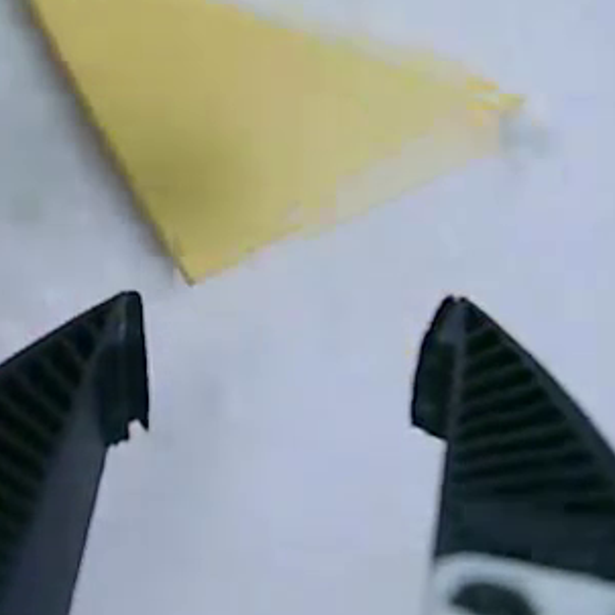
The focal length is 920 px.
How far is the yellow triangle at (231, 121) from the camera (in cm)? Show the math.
Real span ~ 5.0 cm
Endpoints: (186, 280), (262, 14)
Span in the image = sqrt((262 - 186)**2 + (280 - 14)**2) = 277 px
Distance = focal length * real span / span in the image = 920 * 5.0 / 277 = 16.6 cm
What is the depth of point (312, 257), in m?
0.172
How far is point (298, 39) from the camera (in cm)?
16.2
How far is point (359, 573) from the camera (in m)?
0.189
